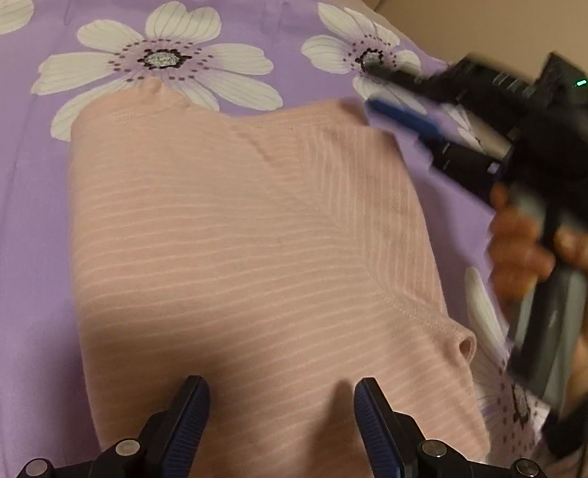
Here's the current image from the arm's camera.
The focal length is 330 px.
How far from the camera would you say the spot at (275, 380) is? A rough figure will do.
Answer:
12 cm
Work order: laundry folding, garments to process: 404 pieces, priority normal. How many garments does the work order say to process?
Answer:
404 pieces
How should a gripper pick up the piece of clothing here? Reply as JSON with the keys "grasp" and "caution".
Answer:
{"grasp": "pinch a folded edge and lift slowly", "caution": "avoid catching the sheet underneath"}
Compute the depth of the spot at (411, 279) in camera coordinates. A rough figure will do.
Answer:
19 cm
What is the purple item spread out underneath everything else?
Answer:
A bedsheet
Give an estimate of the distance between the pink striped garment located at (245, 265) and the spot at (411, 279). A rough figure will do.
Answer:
10 cm
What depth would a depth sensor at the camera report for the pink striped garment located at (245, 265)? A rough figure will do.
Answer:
14 cm
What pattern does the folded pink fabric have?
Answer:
Thin, pale stripes
